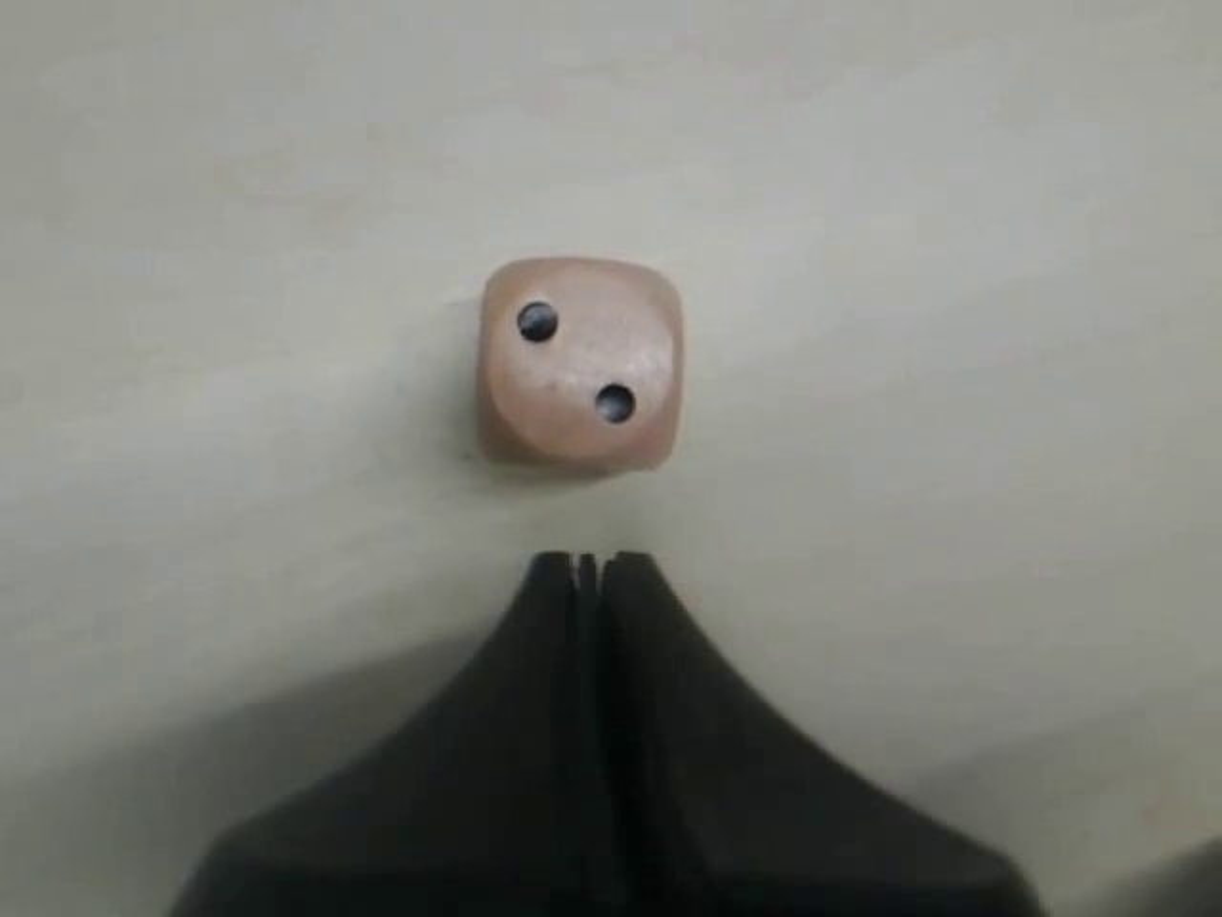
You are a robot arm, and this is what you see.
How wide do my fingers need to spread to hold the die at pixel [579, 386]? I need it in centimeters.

2.9 cm.

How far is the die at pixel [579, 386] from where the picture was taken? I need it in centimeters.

13.2 cm.

